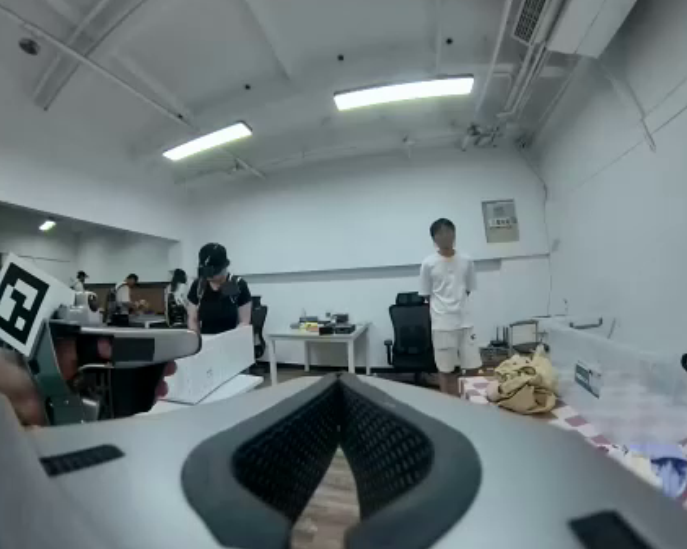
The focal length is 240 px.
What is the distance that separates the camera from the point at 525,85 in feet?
5.556

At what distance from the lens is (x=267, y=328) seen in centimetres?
361.5

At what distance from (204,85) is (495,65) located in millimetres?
2980

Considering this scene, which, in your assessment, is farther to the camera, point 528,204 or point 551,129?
point 528,204

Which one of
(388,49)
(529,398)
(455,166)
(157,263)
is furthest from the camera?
(157,263)

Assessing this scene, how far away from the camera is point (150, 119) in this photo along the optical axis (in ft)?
7.406

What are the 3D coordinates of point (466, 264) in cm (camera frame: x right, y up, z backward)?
(100.4, 7.0, -189.5)

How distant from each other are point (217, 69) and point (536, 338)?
461.8 cm

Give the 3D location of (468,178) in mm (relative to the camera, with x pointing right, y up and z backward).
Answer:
(1648, 1246, -2898)

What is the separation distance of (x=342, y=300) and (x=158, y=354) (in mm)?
3170

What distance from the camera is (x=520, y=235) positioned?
2728 millimetres

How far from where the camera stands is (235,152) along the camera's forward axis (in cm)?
317.7

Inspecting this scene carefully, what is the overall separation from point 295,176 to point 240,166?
83.1cm

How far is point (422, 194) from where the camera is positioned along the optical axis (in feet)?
9.969

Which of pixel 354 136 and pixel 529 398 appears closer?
pixel 529 398

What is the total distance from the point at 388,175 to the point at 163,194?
3.574m

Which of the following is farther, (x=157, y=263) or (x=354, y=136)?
(x=157, y=263)

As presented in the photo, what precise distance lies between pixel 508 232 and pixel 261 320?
11.549 ft

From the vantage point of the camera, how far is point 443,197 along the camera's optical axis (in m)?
2.974

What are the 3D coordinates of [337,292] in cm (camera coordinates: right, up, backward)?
(-7.8, -24.6, -334.3)

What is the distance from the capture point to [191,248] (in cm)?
395.8

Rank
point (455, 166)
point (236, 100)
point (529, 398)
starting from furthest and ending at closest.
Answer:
1. point (455, 166)
2. point (236, 100)
3. point (529, 398)

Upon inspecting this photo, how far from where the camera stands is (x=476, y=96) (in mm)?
2169
